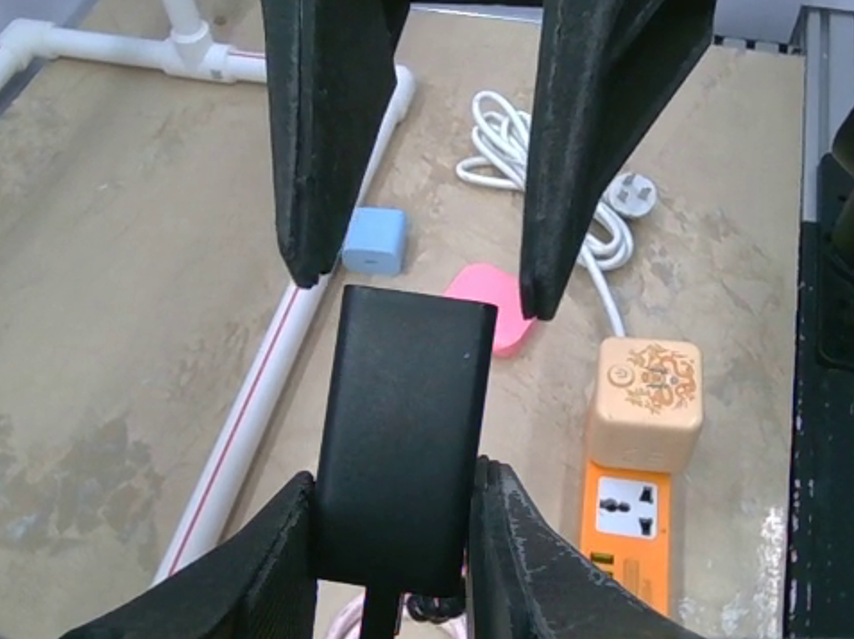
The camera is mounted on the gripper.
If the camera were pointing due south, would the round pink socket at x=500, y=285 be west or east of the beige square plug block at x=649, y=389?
East.
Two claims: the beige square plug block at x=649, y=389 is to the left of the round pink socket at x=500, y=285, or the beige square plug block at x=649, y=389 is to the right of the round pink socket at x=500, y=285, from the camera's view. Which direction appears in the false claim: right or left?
Left.
